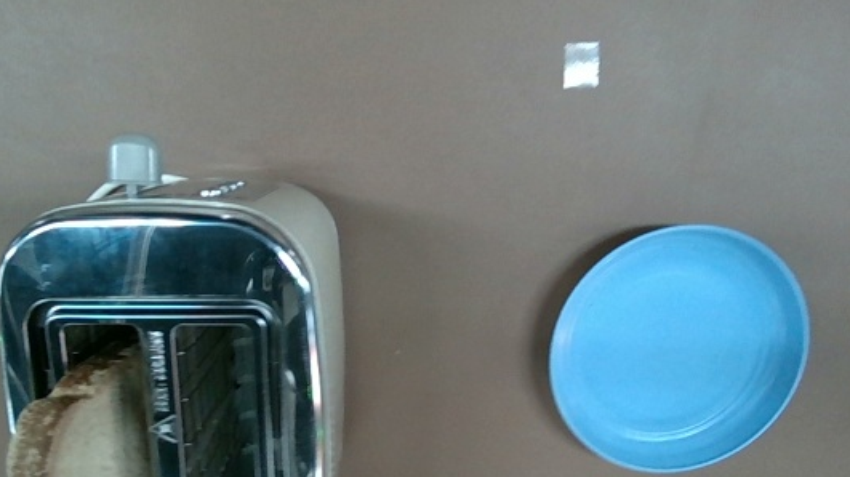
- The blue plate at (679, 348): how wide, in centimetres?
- Around 20.1 centimetres, I'd say.
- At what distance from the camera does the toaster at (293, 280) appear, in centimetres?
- The depth is 28.8 centimetres.
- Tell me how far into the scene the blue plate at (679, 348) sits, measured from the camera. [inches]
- Approximately 19.2 inches.
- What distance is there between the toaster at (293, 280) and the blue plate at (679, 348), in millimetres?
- approx 343 millimetres
